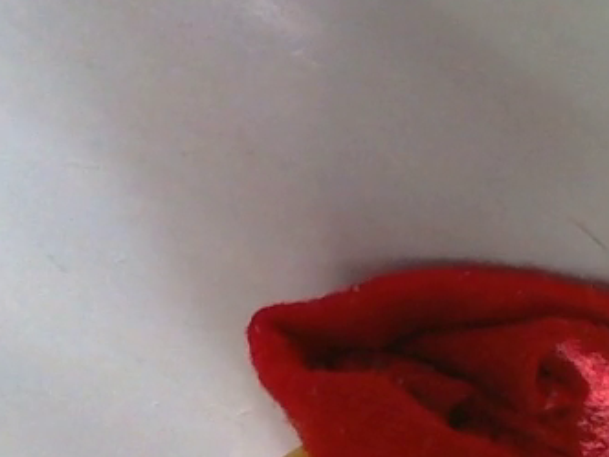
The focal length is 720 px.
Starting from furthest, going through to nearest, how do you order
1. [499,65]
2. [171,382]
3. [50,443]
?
[50,443], [171,382], [499,65]

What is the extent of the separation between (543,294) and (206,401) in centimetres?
5.4

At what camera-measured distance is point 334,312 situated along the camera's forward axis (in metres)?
0.081

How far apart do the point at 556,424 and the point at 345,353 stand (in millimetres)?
26

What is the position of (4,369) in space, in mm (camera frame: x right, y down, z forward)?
(-45, 21, 115)

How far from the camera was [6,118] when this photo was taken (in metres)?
0.081

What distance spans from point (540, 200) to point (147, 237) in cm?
4.6

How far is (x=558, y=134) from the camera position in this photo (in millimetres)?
64

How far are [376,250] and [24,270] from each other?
4.8 cm

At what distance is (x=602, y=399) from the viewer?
7.8 centimetres

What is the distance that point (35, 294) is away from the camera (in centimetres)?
10.1

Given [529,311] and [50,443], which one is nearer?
[529,311]

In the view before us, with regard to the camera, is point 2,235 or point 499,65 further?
point 2,235

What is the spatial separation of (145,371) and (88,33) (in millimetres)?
52

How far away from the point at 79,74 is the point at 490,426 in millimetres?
59

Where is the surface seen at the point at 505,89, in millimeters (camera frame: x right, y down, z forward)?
(18, -12, 63)

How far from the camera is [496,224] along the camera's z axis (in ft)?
0.239

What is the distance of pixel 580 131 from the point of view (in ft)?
0.207

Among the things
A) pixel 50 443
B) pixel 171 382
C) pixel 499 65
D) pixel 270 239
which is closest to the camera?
pixel 499 65

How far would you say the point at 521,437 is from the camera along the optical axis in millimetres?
82

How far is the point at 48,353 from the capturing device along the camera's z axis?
10.9 cm

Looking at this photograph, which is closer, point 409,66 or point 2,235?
point 409,66

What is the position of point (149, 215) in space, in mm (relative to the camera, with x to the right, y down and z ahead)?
(-17, -1, 85)
